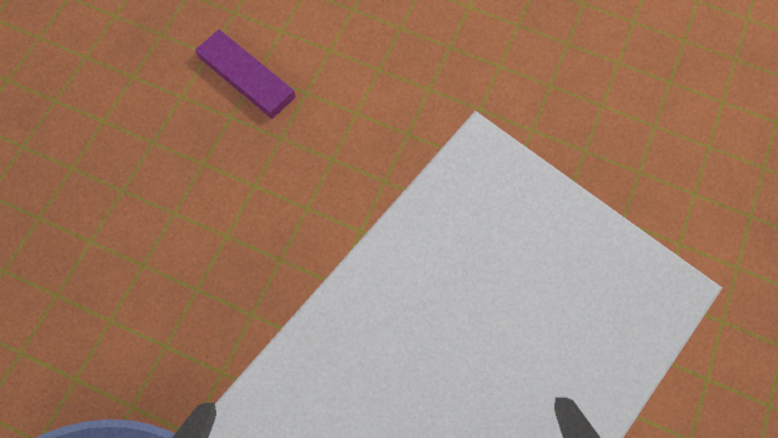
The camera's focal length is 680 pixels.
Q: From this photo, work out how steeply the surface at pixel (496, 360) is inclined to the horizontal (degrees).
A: 0 deg
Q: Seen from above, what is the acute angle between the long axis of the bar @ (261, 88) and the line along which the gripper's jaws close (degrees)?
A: 42 deg
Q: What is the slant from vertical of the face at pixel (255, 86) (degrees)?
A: 90 deg
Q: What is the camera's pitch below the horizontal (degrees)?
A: 70 deg
